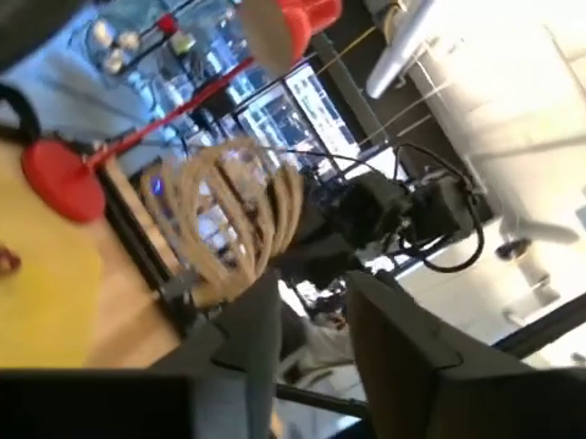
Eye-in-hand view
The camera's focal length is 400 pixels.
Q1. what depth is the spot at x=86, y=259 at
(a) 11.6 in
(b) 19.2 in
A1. (b) 19.2 in

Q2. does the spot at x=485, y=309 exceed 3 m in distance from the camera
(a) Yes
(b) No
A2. (a) Yes

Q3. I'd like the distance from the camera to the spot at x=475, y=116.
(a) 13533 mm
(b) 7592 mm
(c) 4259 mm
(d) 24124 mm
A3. (c) 4259 mm

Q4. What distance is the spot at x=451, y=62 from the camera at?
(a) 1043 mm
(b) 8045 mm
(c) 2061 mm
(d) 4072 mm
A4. (d) 4072 mm

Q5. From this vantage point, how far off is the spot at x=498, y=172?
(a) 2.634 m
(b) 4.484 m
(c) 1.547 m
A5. (b) 4.484 m

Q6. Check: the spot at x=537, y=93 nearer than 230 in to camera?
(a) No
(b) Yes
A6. (b) Yes

